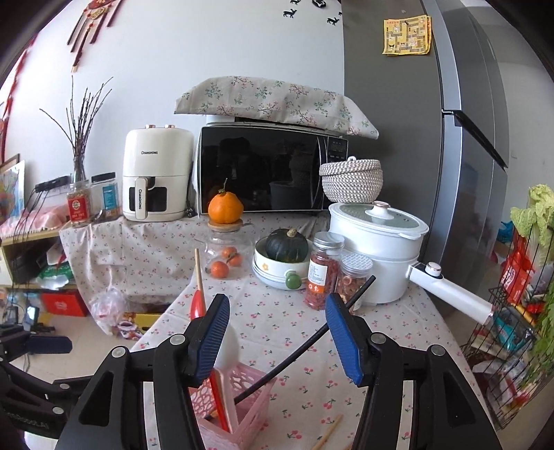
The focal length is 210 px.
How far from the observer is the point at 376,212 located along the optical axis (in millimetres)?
425

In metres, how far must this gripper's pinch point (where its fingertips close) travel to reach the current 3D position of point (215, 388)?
0.128

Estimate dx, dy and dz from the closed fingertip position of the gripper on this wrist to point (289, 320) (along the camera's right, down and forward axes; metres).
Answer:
(0.019, 0.105, 0.248)

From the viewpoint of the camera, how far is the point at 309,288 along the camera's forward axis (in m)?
0.405

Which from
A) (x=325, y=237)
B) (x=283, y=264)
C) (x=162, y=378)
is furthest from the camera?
(x=283, y=264)

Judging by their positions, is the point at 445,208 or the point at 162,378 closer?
the point at 162,378

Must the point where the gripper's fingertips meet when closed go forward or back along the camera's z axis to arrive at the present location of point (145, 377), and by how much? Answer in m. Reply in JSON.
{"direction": "back", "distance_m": 0.070}

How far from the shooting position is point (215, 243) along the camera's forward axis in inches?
18.52

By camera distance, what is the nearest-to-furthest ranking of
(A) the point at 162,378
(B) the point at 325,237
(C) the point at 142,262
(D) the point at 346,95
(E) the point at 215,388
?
(A) the point at 162,378, (E) the point at 215,388, (B) the point at 325,237, (C) the point at 142,262, (D) the point at 346,95

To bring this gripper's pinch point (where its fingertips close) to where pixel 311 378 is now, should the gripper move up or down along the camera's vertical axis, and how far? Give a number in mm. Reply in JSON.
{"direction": "down", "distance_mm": 158}

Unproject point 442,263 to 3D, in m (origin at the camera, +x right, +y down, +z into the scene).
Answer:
(0.490, 0.059, 0.501)

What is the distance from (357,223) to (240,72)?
2.650 ft

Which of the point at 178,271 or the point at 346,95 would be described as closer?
the point at 178,271

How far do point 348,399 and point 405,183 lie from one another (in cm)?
64.5

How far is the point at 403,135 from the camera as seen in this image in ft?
1.841

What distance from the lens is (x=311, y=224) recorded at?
2.379ft

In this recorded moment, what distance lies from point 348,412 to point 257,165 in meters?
0.583

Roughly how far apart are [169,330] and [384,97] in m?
0.957

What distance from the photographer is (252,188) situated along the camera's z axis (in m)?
0.583

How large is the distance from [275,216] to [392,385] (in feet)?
2.086

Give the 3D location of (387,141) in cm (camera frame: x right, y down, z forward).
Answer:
(39.4, -37.1, 63.7)

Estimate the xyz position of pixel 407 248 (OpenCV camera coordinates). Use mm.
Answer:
(240, 8, 349)

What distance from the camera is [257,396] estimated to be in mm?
164

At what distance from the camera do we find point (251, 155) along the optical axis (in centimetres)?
54.1

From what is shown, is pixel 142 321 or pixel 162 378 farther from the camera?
pixel 142 321

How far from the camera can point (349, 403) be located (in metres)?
0.216

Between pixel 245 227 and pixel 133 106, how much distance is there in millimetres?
728
